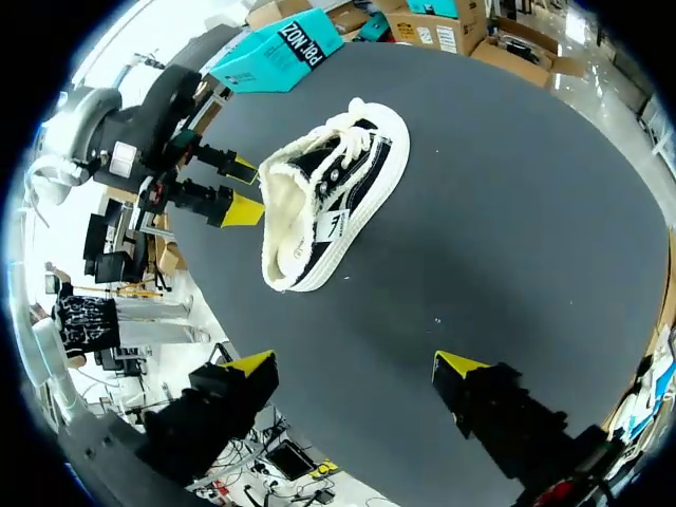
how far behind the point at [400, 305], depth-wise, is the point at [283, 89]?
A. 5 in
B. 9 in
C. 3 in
A. 5 in
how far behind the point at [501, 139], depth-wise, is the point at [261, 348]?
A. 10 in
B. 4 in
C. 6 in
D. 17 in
B. 4 in
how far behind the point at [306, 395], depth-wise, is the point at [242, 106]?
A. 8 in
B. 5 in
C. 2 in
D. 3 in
A. 8 in
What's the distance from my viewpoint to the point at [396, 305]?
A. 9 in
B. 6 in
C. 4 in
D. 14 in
A. 9 in
